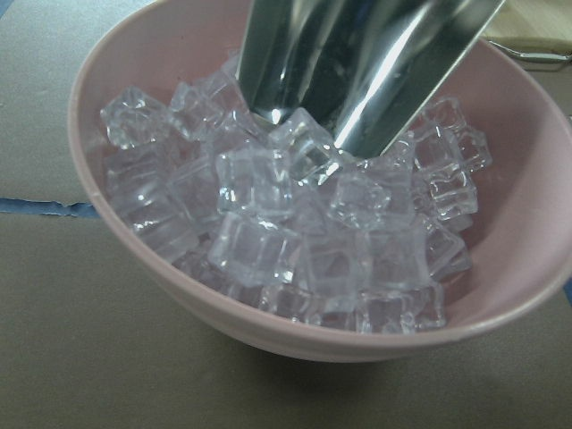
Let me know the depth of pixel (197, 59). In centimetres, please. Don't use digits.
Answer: Twenty-two centimetres.
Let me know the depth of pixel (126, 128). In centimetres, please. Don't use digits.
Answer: Seventeen centimetres.
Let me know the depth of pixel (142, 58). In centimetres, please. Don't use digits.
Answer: Nineteen centimetres.
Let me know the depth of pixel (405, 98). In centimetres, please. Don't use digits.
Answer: Sixteen centimetres.
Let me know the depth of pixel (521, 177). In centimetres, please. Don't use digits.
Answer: Nineteen centimetres.
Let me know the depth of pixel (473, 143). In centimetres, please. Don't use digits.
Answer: Twenty-one centimetres.
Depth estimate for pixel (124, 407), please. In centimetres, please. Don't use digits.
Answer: Eighteen centimetres.
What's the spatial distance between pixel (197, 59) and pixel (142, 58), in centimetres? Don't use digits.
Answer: Three centimetres.
